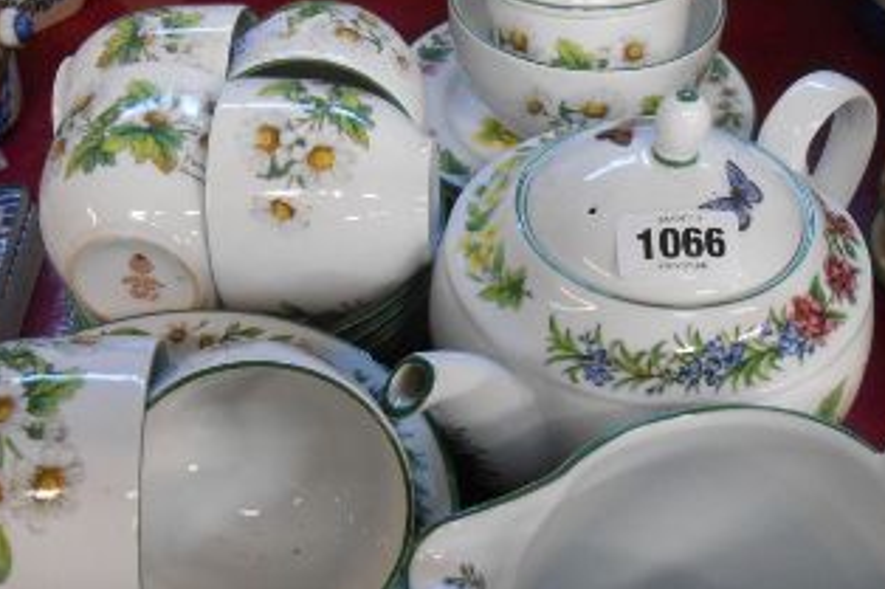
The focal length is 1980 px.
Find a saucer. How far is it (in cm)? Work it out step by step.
Pixel: (494, 139)
Edge pixels: (426, 114), (753, 100)
Span in the image = √((753 − 426)² + (114 − 100)²) = 327 px
Physical span ≈ 13.7 cm
Depth = focal length × physical span ÷ span in the image = 1980 × 13.7 ÷ 327 = 83.0 cm
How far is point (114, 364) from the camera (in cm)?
60.4
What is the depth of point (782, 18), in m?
1.000
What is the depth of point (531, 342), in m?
0.631
